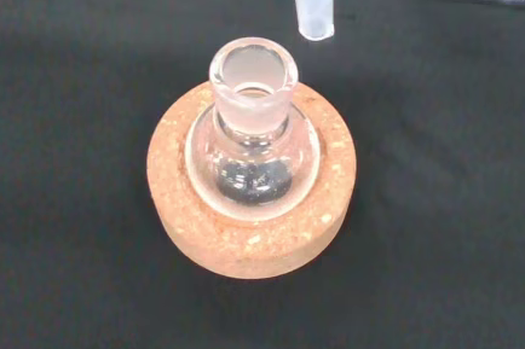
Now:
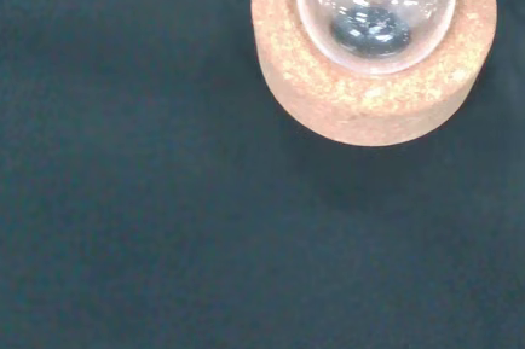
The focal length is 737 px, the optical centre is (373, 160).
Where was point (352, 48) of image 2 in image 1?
[235, 200]
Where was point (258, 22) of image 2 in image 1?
[153, 185]
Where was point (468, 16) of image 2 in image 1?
[332, 167]
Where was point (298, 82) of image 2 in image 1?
[189, 235]
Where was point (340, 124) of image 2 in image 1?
[229, 266]
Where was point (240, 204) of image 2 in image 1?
[143, 341]
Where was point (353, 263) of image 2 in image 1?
out of view
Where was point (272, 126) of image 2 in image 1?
[171, 267]
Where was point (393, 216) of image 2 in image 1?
[280, 340]
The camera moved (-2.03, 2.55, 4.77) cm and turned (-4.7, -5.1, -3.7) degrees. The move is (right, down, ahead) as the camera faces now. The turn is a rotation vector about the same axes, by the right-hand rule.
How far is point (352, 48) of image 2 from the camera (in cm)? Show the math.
Same point in image 1: (235, 200)
Lens distortion: small
Corrected for the turn = (235, 200) rotated by (4.7, 5.1, 3.7) degrees = (302, 133)
Shift in y = 133 − 48 = 85 px
Pixels from centre = 133 − 160 = -27 px
Depth = (focal length × move down − pixels from centre × move ahead) ÷ shift = (737 × 2.55 − (-27) × 4.77) ÷ 85 = (1879.35 − (-128.79)) ÷ 85 = 2008.14 ÷ 85 = 23.6 cm
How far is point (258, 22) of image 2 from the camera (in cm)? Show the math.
Same point in image 1: (153, 185)
Lens distortion: small
Corrected for the turn = (153, 185) rotated by (4.7, 5.1, 3.7) degrees = (223, 113)
Shift in y = 113 − 22 = 91 px
Pixels from centre = 113 − 160 = -47 px
Depth = (focal length × move down − pixels from centre × move ahead) ÷ shift = (737 × 2.55 − (-47) × 4.77) ÷ 91 = (1879.35 − (-224.19)) ÷ 91 = 2103.54 ÷ 91 = 23.1 cm
